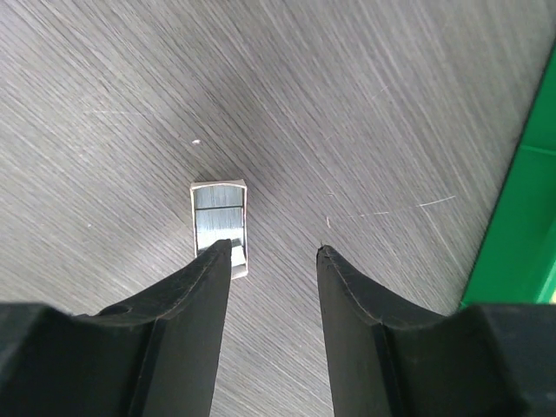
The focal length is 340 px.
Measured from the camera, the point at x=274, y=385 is 260mm away.
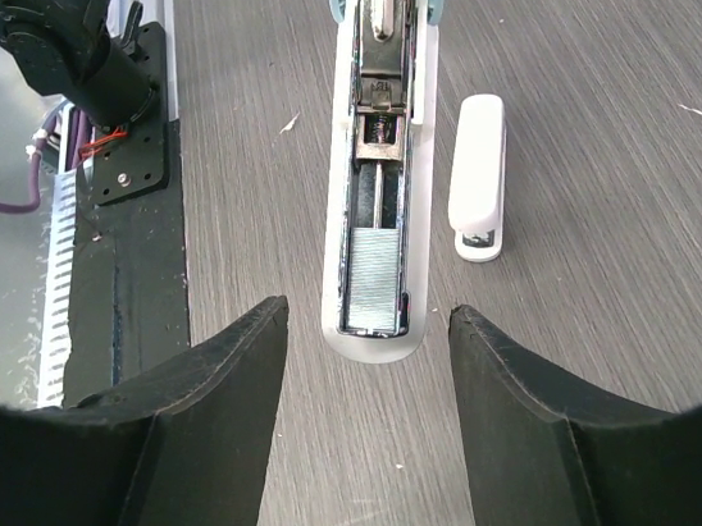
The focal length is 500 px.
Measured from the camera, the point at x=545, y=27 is 369mm away.
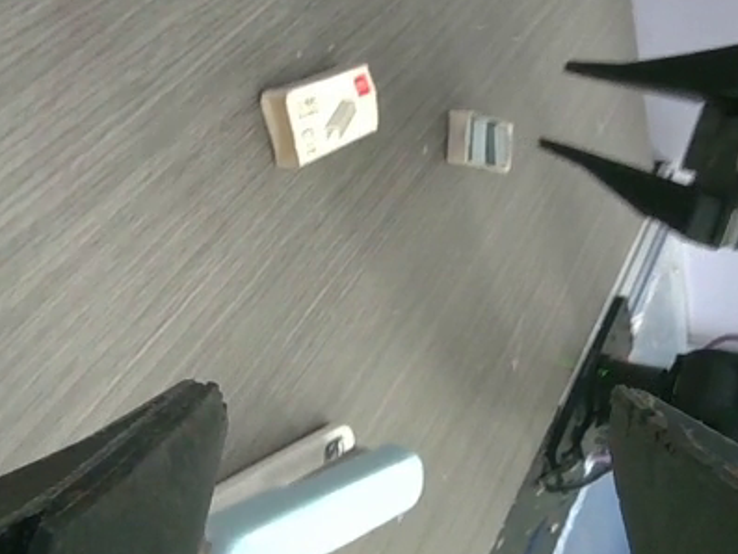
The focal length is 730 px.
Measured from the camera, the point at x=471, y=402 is 478mm away.
